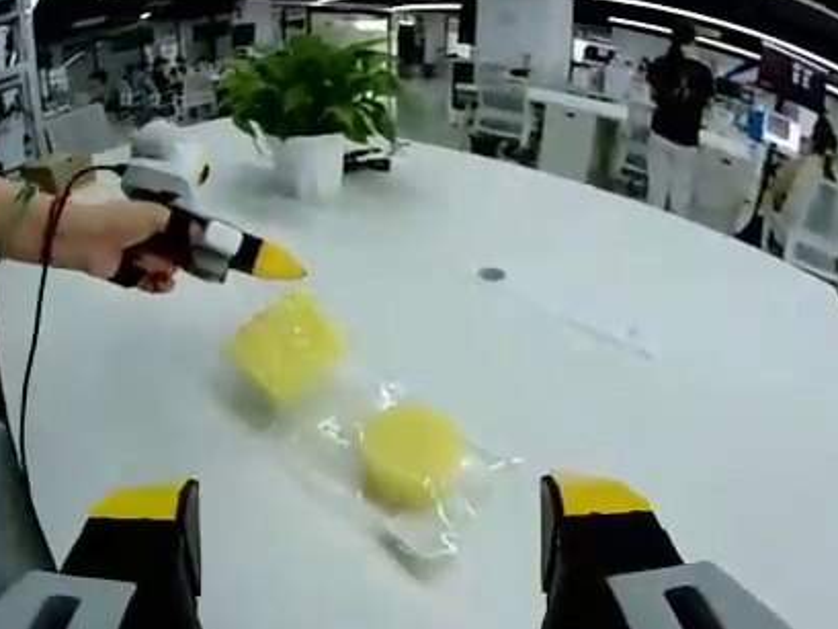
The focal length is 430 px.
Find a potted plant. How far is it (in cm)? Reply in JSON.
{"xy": [310, 95], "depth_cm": 71.8}
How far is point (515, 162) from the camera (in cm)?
316.0
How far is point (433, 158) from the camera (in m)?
1.130
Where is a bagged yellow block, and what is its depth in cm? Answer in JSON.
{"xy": [287, 347], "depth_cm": 39.5}
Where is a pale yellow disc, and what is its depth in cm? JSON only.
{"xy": [410, 445], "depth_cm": 30.4}
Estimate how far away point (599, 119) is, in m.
2.664
